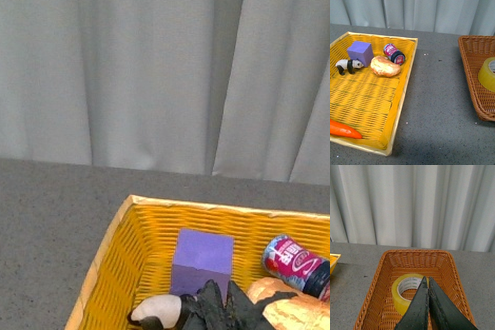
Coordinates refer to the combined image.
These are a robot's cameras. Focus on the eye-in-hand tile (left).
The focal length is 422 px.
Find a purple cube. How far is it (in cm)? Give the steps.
Position in the image: (202, 260)
Edges: (173, 260), (232, 268)
Size in the image = sqrt((232 - 173)**2 + (268 - 260)**2) = 60 px
True size ~ 5.7 cm
Depth = focal length * true size / size in the image = 422 * 5.7 / 60 = 40.1 cm
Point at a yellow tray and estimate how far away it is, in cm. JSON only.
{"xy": [93, 308], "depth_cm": 37.6}
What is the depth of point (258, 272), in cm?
49.8
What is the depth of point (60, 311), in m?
0.44
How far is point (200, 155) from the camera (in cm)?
67.3
